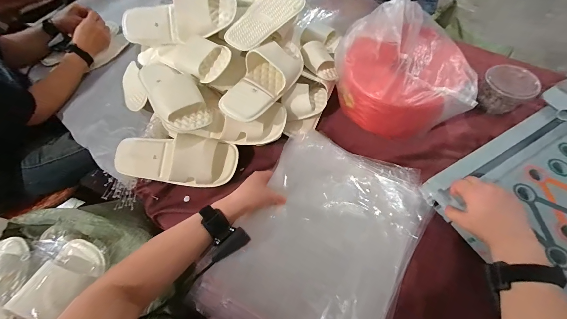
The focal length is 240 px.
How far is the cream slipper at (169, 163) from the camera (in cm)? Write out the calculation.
Opposite edges: (116, 148), (236, 167)
Physical span across the view ≈ 27.1 cm
Span in the image = √((236 - 116)² + (167 - 148)²) = 121 px
Depth = focal length × physical span / span in the image = 240 × 27.1 / 121 = 53.8 cm
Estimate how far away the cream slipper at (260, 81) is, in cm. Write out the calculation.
Opposite edges: (293, 42), (226, 115)
Physical span across the view ≈ 22.3 cm
Span in the image = √((293 - 226)² + (115 - 42)²) = 99 px
Depth = focal length × physical span / span in the image = 240 × 22.3 / 99 = 54.1 cm
